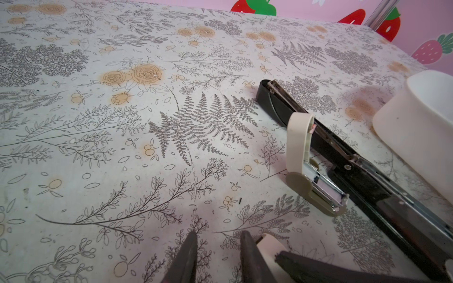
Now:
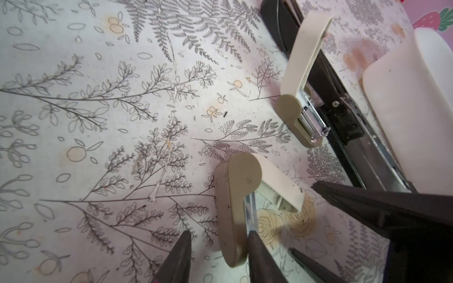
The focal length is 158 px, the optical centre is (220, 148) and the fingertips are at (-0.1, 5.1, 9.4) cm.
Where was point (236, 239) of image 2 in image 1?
out of view
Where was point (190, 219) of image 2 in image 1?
out of view
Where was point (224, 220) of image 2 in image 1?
out of view
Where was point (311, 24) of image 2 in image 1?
[296, 123]
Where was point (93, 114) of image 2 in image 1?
[133, 228]
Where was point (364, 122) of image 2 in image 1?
[386, 178]
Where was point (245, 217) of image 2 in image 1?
out of view
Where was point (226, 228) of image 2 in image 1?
out of view
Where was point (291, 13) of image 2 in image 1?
[282, 99]
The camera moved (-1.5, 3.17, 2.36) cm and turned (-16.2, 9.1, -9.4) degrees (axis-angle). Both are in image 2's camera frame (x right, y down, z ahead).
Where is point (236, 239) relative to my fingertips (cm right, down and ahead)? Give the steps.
In image 1: out of view, so can't triangulate
Depth by eye ≈ 9.1 cm
Right of the camera ≈ 0.9 cm
Down from the camera ≈ 4.9 cm
From the fingertips = (right, down, depth) - fingertips = (0.9, 4.9, 9.1) - (-0.1, 5.1, 9.4) = (1.0, -0.2, -0.3) cm
Between the fingers? yes
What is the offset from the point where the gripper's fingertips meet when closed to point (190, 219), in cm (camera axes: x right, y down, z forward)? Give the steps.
In image 1: out of view, so can't triangulate
Depth by eye ≈ 11.0 cm
Right of the camera ≈ -2.0 cm
Down from the camera ≈ 4.6 cm
From the fingertips = (right, down, depth) - fingertips = (-2.0, 4.6, 11.0) - (-0.1, 5.1, 9.4) = (-1.9, -0.5, 1.6) cm
Between the fingers? no
